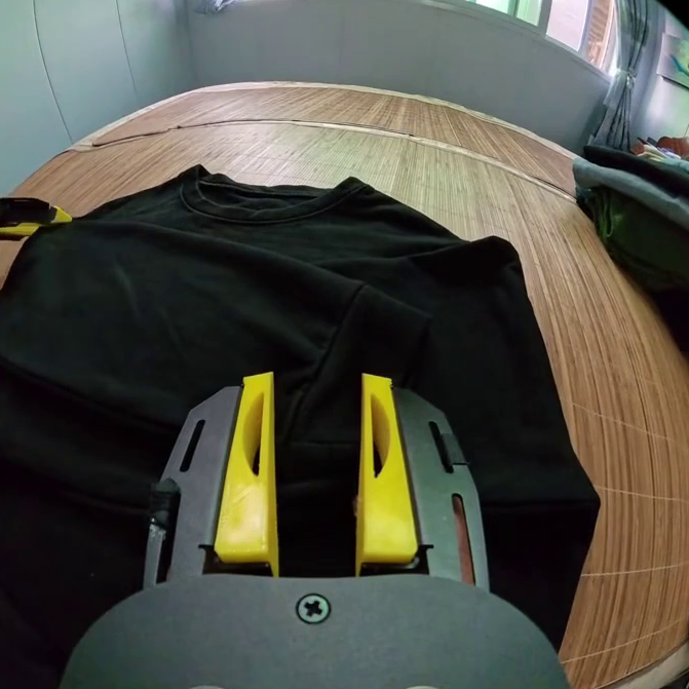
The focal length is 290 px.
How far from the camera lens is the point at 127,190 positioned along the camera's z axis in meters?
0.555

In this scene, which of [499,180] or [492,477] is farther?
[499,180]

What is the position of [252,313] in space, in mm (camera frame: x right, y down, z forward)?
(-108, -38, 330)

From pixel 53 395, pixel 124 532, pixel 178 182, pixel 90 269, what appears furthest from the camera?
pixel 178 182

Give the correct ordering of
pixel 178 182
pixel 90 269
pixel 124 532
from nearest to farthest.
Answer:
pixel 124 532 < pixel 90 269 < pixel 178 182

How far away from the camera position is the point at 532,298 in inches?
17.28

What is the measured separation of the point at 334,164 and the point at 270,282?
456 mm

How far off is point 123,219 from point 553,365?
0.804m

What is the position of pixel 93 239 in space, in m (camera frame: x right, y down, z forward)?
(-0.480, -0.231, 0.419)

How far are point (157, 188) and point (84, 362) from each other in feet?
1.520

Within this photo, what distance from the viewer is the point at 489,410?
11.39 inches

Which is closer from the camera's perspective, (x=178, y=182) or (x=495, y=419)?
(x=495, y=419)

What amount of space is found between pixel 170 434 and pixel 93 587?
17.5cm

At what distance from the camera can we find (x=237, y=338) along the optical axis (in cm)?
30.8

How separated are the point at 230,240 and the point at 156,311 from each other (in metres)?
0.166

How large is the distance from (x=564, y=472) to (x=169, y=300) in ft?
1.665

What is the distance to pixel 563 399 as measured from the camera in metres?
0.330

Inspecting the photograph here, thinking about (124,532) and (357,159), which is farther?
(357,159)

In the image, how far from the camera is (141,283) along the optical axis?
34.9cm

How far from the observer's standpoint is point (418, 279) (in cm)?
39.9

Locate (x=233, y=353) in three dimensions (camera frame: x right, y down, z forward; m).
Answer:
(-0.119, 0.008, 0.296)

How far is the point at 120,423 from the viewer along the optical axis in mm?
230

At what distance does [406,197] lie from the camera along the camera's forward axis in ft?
1.864
